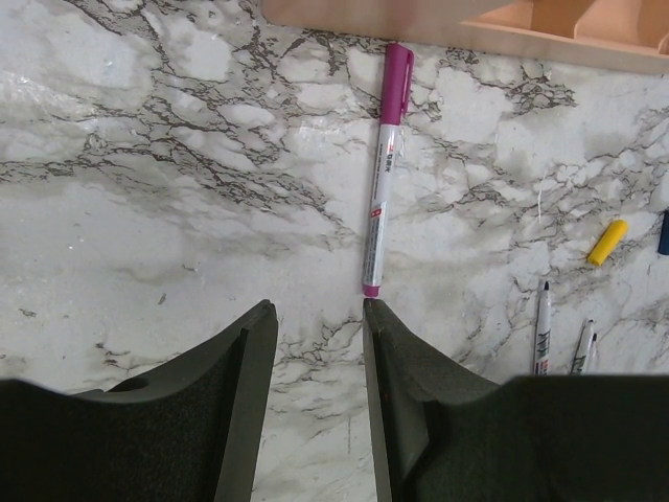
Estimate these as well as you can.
(1) Let me know the depth of the point at (396, 457). (Unit: centimetres)
Solution: approx. 7.4 cm
(2) Let me know the depth of the point at (272, 253). (Unit: centimetres)
Solution: approx. 22.3 cm
(3) Let me know the depth of the point at (434, 224). (Unit: centimetres)
Solution: approx. 26.5 cm
(4) Let me know the depth of the point at (465, 417). (Unit: centimetres)
Solution: approx. 4.5 cm
(5) Let me know the depth of the point at (348, 412). (Unit: centimetres)
Solution: approx. 27.3 cm
